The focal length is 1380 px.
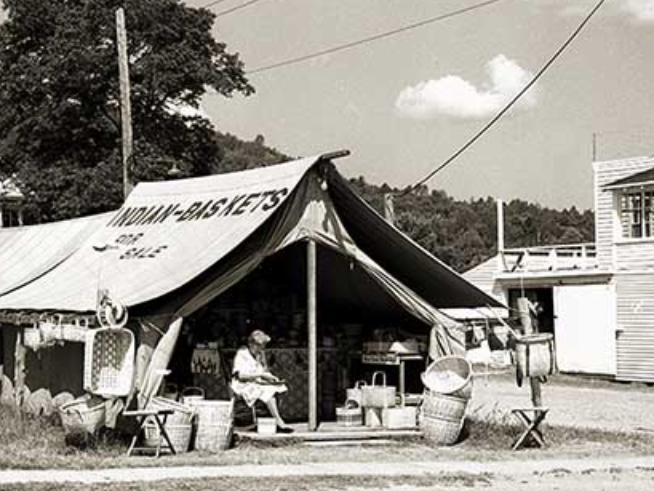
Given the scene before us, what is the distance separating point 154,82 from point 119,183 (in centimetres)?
427

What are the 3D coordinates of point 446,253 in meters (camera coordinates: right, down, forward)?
(5.88, 0.40, 68.73)

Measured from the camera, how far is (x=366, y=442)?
56.3ft

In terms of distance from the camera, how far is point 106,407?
1530 cm

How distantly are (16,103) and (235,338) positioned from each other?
34795 mm

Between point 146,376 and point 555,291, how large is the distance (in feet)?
72.6

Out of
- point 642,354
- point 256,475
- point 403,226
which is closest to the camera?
point 256,475

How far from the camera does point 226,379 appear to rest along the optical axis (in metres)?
18.2

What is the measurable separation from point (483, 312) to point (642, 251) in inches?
661

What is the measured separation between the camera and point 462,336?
1822cm

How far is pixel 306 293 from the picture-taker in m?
19.3

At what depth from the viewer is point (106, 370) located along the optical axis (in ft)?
50.7

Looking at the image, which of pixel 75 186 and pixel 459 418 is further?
pixel 75 186

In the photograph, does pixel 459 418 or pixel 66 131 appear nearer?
pixel 459 418

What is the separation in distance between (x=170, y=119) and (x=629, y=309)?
2262 centimetres

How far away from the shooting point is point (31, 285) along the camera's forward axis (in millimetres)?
19535

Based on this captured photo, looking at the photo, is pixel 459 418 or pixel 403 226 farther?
pixel 403 226

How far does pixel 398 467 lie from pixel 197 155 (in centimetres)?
3857

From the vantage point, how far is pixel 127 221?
20463 mm

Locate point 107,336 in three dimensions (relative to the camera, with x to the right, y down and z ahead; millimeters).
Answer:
(-2473, 1030, 15465)

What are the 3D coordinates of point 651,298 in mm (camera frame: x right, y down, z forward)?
(7789, 1275, 33946)

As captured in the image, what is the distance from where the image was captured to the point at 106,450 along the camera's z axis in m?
15.3

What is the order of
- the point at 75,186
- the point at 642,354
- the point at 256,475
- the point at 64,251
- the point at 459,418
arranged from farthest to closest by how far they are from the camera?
the point at 75,186
the point at 642,354
the point at 64,251
the point at 459,418
the point at 256,475
